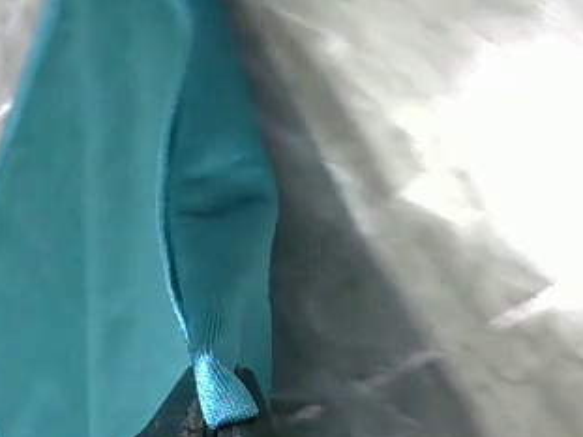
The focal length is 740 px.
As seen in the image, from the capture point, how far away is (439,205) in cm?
17.0

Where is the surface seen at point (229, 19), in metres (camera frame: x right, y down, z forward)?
(-0.019, -0.058, 0.223)

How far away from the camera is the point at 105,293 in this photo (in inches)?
10.22

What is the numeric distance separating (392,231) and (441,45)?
0.142ft

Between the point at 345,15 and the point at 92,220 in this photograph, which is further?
the point at 92,220

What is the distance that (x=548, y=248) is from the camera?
0.15m

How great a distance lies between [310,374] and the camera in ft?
0.64

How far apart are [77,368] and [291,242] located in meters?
0.12

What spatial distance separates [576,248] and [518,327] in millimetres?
20

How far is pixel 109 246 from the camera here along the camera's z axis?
0.846 ft

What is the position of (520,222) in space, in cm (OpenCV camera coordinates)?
(4.7, 0.1, 15.6)

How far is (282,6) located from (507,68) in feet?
0.24

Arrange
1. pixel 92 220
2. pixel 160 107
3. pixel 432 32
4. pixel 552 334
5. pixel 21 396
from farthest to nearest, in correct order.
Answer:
pixel 21 396 > pixel 92 220 > pixel 160 107 > pixel 432 32 > pixel 552 334

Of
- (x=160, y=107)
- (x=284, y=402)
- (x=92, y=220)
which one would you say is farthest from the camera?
(x=92, y=220)

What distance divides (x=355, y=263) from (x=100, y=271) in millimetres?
114

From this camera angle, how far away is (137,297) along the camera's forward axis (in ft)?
0.81

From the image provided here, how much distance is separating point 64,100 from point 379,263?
0.505ft

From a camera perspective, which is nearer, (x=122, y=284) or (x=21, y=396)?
(x=122, y=284)

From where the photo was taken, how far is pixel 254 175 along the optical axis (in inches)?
7.63

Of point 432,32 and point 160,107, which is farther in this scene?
point 160,107

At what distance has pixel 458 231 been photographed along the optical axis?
6.54 inches

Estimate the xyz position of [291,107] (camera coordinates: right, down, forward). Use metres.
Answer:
(0.000, -0.030, 0.205)

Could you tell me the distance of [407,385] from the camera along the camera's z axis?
0.17 metres
